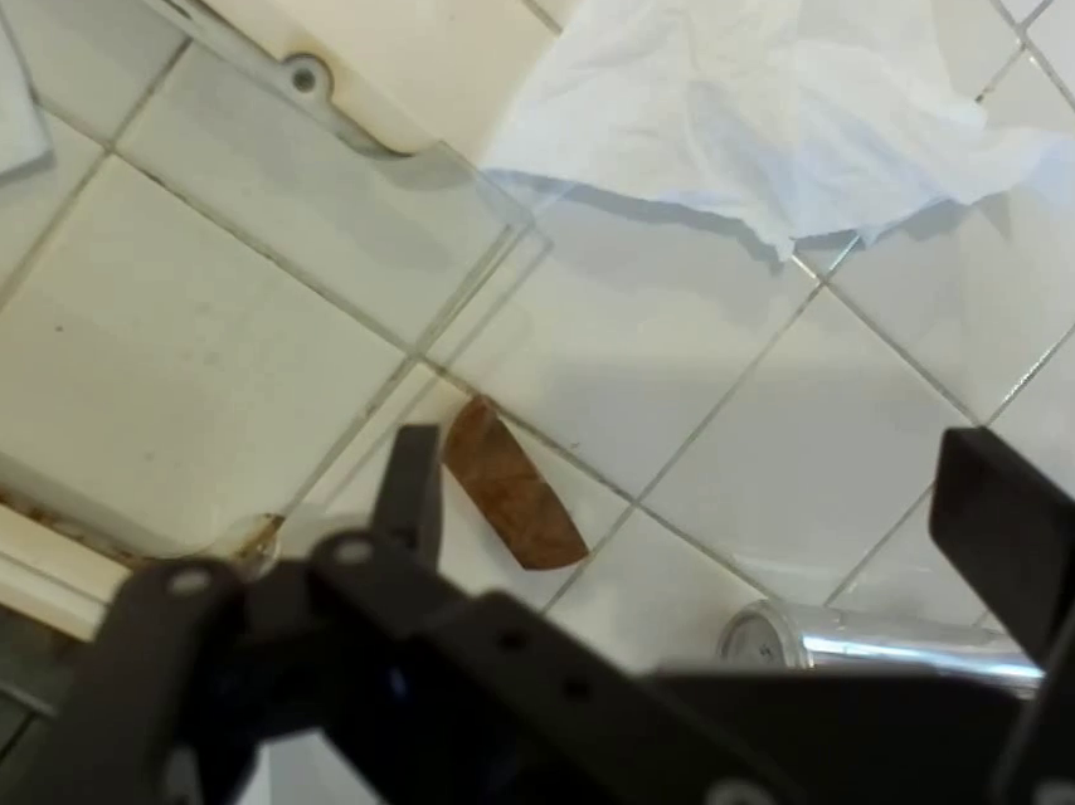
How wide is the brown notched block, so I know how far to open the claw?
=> 0.024 m
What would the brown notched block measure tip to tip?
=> 0.068 m
